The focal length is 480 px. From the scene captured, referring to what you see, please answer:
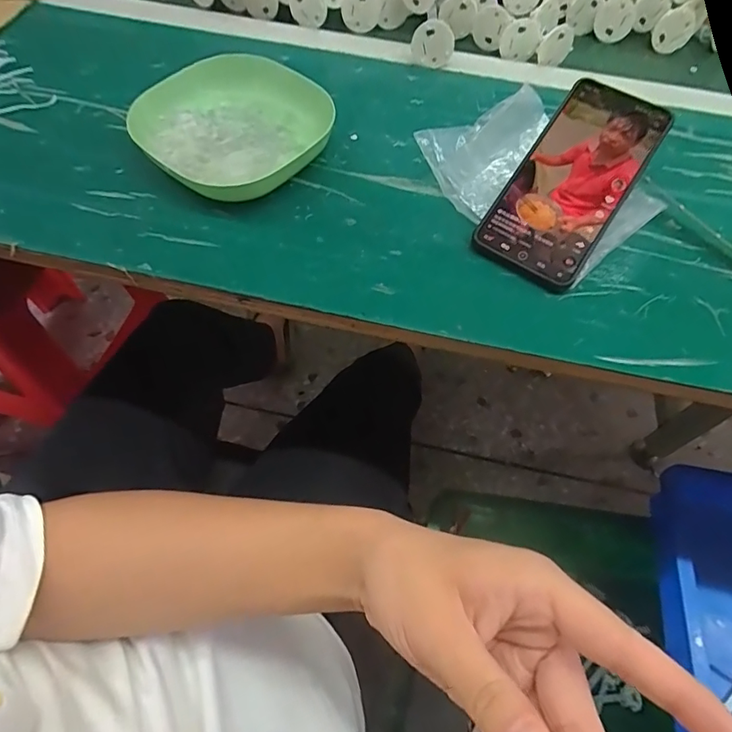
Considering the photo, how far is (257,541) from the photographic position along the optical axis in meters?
0.257

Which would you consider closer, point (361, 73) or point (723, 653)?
point (361, 73)

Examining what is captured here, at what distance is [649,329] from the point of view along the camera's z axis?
0.328m

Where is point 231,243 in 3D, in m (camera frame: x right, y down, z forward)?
(-0.098, -0.089, 0.349)

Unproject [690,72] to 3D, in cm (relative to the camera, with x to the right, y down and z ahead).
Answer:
(35.1, -31.6, 52.0)

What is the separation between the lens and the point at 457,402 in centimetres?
114.5

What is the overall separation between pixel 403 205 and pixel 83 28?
42.2cm

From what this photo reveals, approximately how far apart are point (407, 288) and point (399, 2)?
377 millimetres

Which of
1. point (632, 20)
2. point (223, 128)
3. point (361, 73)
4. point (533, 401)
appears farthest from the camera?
point (533, 401)

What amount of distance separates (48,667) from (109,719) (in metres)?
0.042

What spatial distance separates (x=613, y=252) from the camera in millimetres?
354

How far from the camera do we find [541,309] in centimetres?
32.9

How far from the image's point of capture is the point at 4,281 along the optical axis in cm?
67.1

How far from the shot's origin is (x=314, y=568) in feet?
0.807

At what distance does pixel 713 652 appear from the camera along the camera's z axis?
1.880 ft

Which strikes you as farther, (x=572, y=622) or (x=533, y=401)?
(x=533, y=401)

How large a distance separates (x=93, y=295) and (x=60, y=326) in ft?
0.378

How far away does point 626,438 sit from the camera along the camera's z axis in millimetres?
1132

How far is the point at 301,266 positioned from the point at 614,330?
21.9cm

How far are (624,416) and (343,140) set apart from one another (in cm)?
103.5

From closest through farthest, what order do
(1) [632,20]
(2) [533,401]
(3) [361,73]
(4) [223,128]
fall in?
(4) [223,128] → (3) [361,73] → (1) [632,20] → (2) [533,401]

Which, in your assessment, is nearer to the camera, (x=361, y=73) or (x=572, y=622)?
(x=572, y=622)

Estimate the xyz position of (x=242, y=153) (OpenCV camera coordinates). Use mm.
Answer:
(-98, -168, 380)
